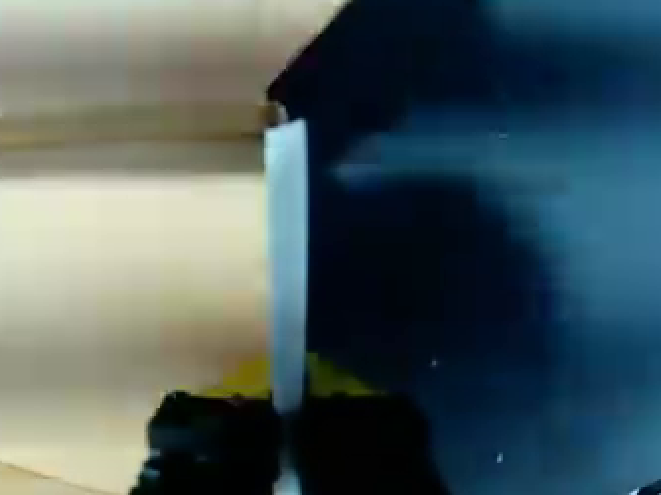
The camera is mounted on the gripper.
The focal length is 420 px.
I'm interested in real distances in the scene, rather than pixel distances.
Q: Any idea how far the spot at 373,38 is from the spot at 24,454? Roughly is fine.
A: roughly 20 centimeters
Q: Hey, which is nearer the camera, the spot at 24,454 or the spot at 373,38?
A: the spot at 373,38
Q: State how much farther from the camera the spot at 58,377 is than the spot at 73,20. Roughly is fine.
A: roughly 3 centimeters
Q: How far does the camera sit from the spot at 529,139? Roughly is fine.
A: roughly 10 centimeters
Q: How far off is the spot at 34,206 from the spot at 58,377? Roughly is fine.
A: roughly 6 centimeters
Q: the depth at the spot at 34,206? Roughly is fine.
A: roughly 9 centimeters
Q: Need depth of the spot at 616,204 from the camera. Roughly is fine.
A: roughly 11 centimeters
